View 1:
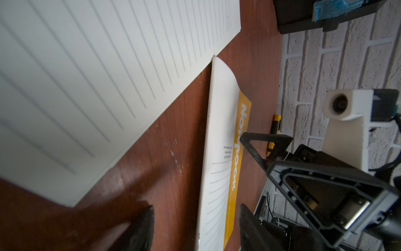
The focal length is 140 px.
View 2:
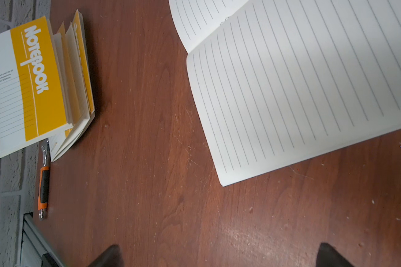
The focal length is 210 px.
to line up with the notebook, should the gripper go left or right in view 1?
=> Left
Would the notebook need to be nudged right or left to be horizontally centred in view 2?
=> Right
